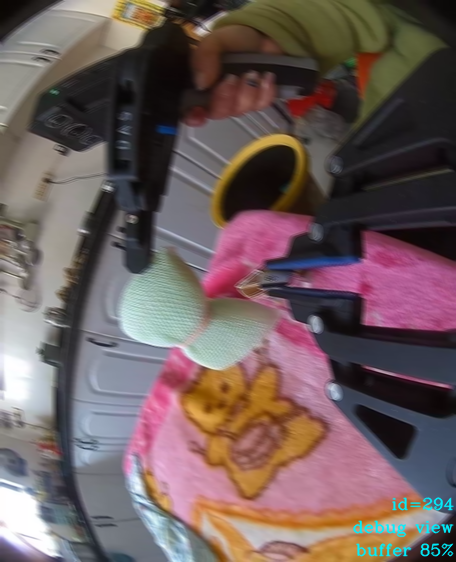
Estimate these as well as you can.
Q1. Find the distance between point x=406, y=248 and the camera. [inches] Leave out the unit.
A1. 5.8

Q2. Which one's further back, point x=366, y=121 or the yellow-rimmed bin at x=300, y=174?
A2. yellow-rimmed bin at x=300, y=174

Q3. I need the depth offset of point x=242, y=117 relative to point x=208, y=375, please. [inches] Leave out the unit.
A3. 20.7

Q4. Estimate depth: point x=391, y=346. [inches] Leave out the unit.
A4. 1.7

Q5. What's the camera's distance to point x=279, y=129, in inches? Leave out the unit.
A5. 38.2

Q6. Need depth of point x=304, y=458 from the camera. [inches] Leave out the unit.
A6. 6.0

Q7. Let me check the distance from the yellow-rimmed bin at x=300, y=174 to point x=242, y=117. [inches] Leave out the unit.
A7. 30.6

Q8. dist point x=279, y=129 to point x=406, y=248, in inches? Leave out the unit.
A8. 46.1

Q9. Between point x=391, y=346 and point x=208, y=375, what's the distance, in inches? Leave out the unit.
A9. 11.5

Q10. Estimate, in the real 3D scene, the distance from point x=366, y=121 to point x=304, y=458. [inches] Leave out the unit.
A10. 10.3

